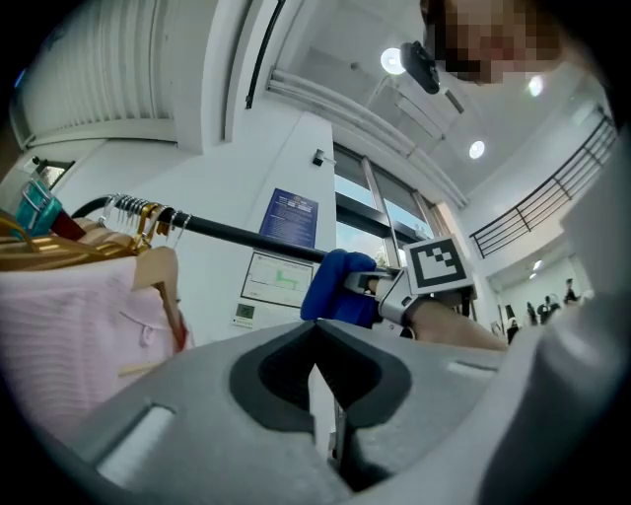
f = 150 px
[INFO] the cloth at (332, 286) z distance from camera: 20.5cm.
[INFO] point (422, 218) to point (320, 316) depth separation: 261.3cm.
[INFO] the pole at (238, 234) z distance from camera: 21.6cm.
